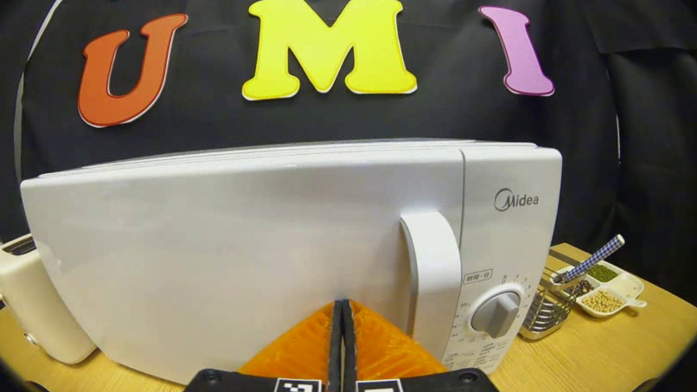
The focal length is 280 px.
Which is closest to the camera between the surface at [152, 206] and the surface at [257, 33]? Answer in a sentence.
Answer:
Comparing how far the surface at [152, 206] and the surface at [257, 33] are from the camera, the nearer is the surface at [152, 206].
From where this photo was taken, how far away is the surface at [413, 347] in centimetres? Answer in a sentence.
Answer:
Relative to the camera, the surface at [413, 347] sits at a depth of 9.8cm.
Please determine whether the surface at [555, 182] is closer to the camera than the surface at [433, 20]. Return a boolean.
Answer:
True
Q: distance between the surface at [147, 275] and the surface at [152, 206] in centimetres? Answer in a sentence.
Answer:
From the surface at [147, 275] to the surface at [152, 206] it is 5.1cm.
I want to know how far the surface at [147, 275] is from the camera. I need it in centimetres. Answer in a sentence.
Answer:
From the viewpoint of this photo, the surface at [147, 275] is 12.5cm away.
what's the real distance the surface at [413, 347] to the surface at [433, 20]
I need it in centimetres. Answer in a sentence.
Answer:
In the real scene, the surface at [413, 347] and the surface at [433, 20] are separated by 68.1cm, point to point.
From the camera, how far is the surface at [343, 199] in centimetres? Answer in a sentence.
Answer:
The range from the camera to the surface at [343, 199] is 12.6cm.
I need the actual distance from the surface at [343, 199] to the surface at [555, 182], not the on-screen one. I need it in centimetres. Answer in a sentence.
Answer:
The surface at [555, 182] lies at a distance from the surface at [343, 199] of about 12.8cm.
